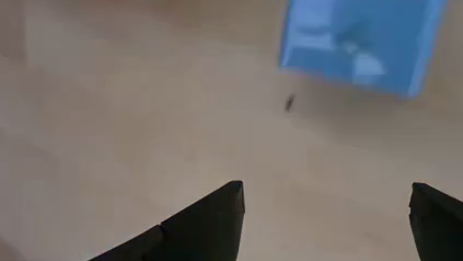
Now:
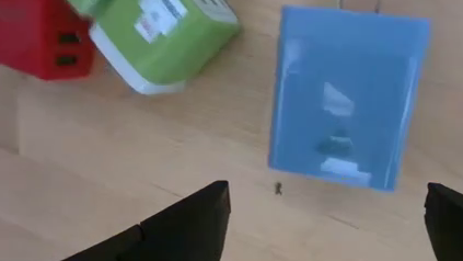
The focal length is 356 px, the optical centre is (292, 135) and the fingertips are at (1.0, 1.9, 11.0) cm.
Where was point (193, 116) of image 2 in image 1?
[204, 17]
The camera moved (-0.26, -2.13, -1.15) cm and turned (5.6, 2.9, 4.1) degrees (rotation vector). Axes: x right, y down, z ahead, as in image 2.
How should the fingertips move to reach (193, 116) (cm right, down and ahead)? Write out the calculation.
Same point in image 1: (204, 17)
Lens distortion: small
With the camera's turn undone = (204, 17) rotated by (-5.6, -2.9, -4.1) degrees = (180, 60)
Disparity in y = 60 − 116 = -56 px
Pixels from centre = 60 − 135 = -75 px
Depth = (focal length × move down − pixels from centre × move ahead) ÷ disparity = (356 × (-2.13) − (-75) × (-1.15)) ÷ (-56) = (-758.28 − 86.25) ÷ (-56) = -844.53 ÷ (-56) = 15.1 cm
Right of the camera = (x − centre x) × depth ÷ focal length = (193 − 292) × 15.1 ÷ 356 = -4.2 cm
Down from the camera = (y − centre y) × depth ÷ focal length = (116 − 135) × 15.1 ÷ 356 = -0.8 cm
From the fingertips = (right, down, depth) − fingertips = (-4.2, -0.8, 15.1) − (1.0, 1.9, 11.0) = (-5.2, -2.7, 4.1) cm
Between the fingers? no
